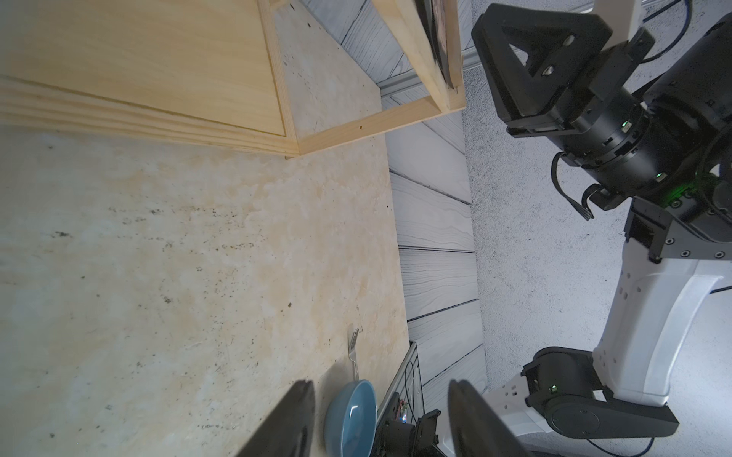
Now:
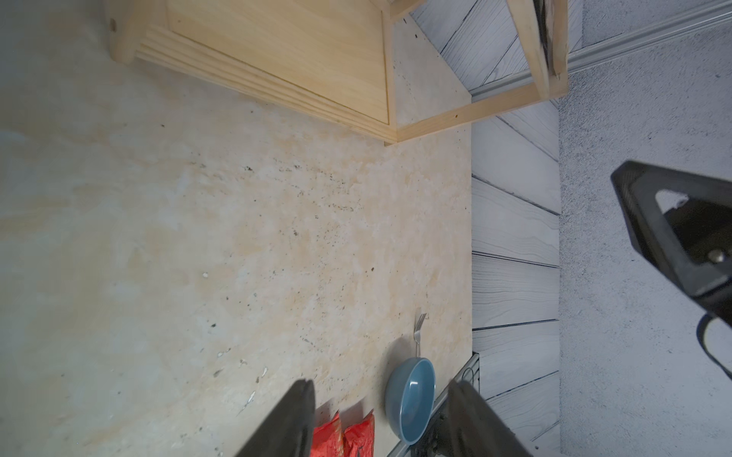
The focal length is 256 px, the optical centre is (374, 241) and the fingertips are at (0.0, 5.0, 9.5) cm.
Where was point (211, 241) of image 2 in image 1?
[4, 365]
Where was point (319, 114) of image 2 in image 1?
[176, 139]
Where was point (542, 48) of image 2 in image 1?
[437, 64]
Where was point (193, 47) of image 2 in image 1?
out of view
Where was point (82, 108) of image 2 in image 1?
out of view
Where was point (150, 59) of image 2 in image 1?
out of view
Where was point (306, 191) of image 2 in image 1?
[177, 240]
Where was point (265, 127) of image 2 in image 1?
[85, 167]
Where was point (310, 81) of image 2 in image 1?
[154, 95]
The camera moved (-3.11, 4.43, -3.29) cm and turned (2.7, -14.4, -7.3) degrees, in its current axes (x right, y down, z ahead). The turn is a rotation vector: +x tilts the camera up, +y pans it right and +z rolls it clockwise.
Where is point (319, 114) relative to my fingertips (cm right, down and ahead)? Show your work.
In image 1: (176, 139)
Lens distortion: small
Without the rotation = (176, 139) rotated by (-2.7, 14.4, 7.3) degrees = (277, 148)
Shift in x = 277 - 319 = -42 px
Pixels from centre = 277 - 374 = -97 px
Depth = (focal length × move right - pixels from centre × move ahead) / shift = (256 × (-3.11) - (-97) × (-3.29)) / (-42) = (-796.16 - 319.13) / (-42) = -1115.29 / (-42) = 26.6 cm
Right of the camera ≈ -5.8 cm
Down from the camera ≈ -12.4 cm
From the fingertips = (right, down, depth) - fingertips = (-5.8, -12.4, 26.6) - (0.0, 5.0, 9.5) = (-5.8, -17.4, 17.1) cm
Between the fingers? no
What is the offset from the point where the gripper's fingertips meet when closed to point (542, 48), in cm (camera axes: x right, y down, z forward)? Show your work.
In image 1: (437, 64)
Lens distortion: small
Without the rotation = (437, 64) rotated by (-2.7, 14.4, 7.3) degrees = (532, 77)
Shift in y = 77 - 48 = 29 px
Pixels from centre = 77 - 241 = -164 px
Depth = (focal length × move down - pixels from centre × move ahead) / shift = (256 × 4.43 - (-164) × (-3.29)) / 29 = (1134.08 - 539.56) / 29 = 594.52 / 29 = 20.5 cm
Right of the camera ≈ 13.4 cm
Down from the camera ≈ -14.5 cm
From the fingertips = (right, down, depth) - fingertips = (13.4, -14.5, 20.5) - (0.0, 5.0, 9.5) = (13.4, -19.5, 11.0) cm
Between the fingers? no
